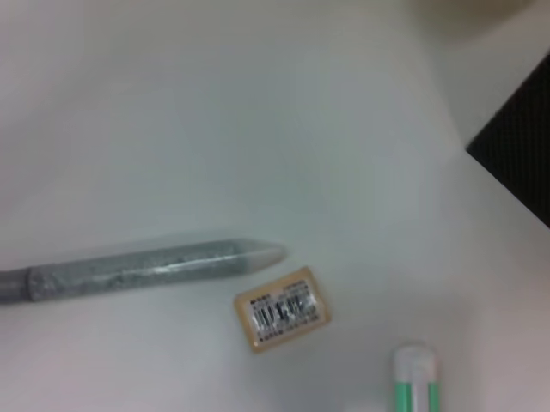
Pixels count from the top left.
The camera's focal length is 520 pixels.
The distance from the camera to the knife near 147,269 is two hundred millimetres.
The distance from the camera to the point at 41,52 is two hundred thirty-five millimetres.
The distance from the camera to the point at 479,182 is two hundred sixteen millimetres.
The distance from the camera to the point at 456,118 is two hundred twenty-three millimetres.
